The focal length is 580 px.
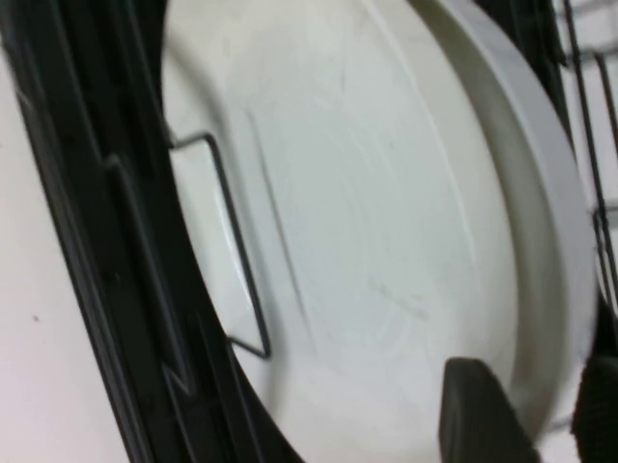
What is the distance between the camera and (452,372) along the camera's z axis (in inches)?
4.30

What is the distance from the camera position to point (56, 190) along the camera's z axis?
10.15 inches

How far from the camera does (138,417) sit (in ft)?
0.874

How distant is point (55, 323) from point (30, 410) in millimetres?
41

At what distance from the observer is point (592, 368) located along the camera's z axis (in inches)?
4.52

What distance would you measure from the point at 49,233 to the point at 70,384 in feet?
0.234

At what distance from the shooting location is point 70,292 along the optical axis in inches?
10.84

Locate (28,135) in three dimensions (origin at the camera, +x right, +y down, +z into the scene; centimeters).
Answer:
(-12.4, -4.8, 26.3)

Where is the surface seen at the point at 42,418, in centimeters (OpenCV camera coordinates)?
(-12.2, 8.1, 27.3)

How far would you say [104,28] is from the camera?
25.8cm

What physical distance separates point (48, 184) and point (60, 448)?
0.123m

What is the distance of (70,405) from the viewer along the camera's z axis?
278 mm

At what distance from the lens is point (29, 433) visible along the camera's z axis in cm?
27.2

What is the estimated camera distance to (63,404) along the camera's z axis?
277 mm

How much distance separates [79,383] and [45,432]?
26 millimetres

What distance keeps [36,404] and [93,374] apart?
2.7 cm

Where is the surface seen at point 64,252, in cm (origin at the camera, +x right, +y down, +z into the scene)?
(-11.1, 0.4, 26.9)
